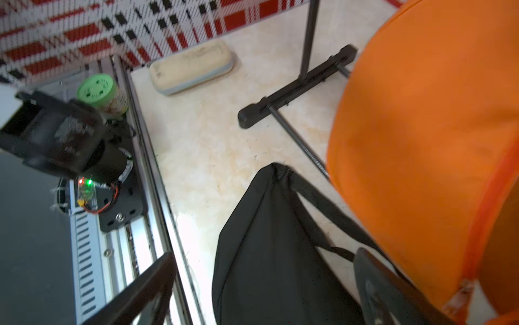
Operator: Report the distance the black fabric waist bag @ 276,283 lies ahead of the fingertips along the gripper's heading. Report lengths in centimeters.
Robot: That'd be 9.3 centimeters.
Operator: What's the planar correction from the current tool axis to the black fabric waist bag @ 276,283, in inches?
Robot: It's 0.8 inches right and 6.7 inches down in the gripper's frame.
